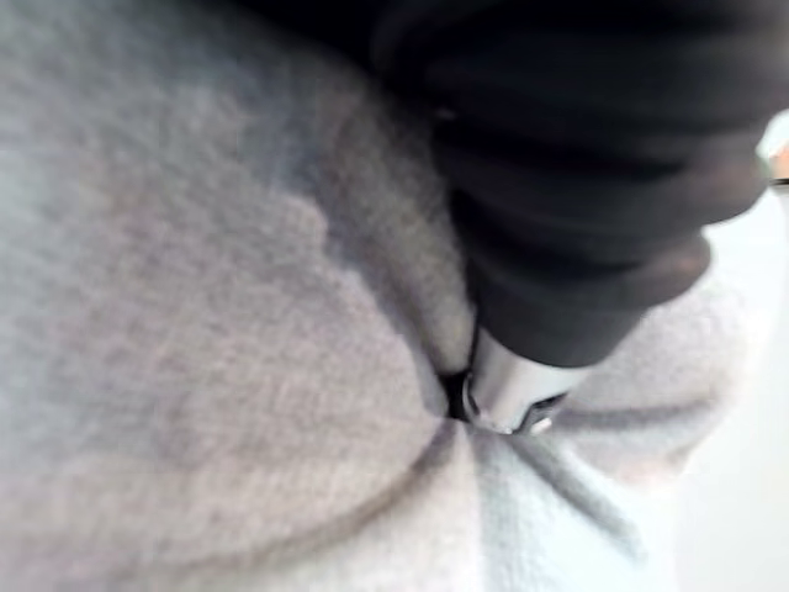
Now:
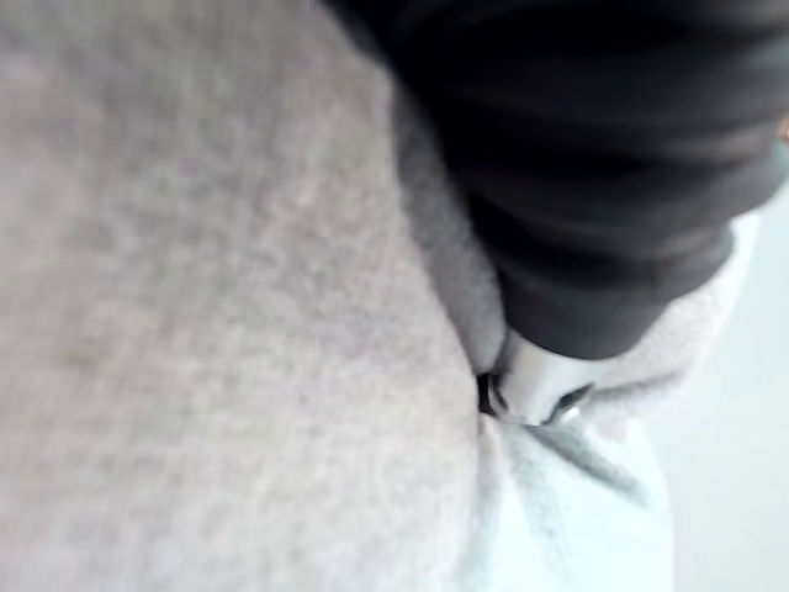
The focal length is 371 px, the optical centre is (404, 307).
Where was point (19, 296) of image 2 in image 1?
out of view
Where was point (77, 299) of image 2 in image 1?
out of view
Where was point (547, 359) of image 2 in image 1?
moved
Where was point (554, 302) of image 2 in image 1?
on the gripper
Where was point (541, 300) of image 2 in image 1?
on the gripper
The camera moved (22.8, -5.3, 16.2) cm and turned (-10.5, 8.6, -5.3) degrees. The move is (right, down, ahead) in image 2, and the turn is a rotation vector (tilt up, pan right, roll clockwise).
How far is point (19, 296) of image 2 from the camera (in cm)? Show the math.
Match in image 1: out of view, so can't triangulate
Depth by eye ≈ 3.2 cm
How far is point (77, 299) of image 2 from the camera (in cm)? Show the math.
Match in image 1: out of view, so can't triangulate
Depth by eye ≈ 4.0 cm
